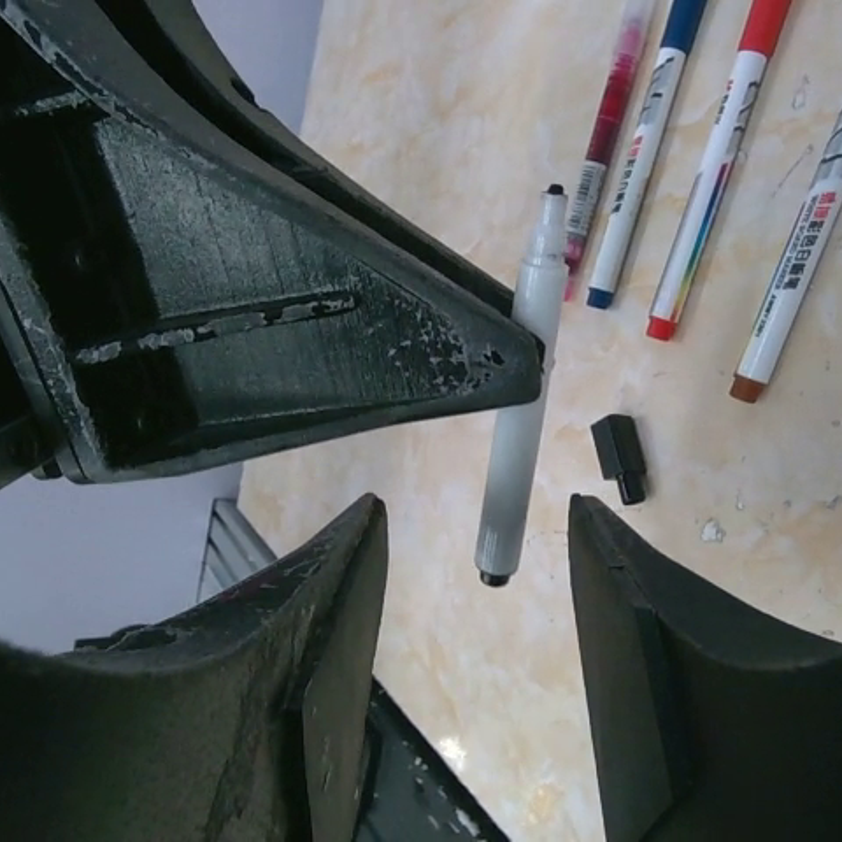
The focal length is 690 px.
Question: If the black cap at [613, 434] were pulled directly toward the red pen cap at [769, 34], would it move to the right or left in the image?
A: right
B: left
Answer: A

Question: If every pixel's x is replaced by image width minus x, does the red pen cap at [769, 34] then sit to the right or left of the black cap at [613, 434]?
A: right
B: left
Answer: B

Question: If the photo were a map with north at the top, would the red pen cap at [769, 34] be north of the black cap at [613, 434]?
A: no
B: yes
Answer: B

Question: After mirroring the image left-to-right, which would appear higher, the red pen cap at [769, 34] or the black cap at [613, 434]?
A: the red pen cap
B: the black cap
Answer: A

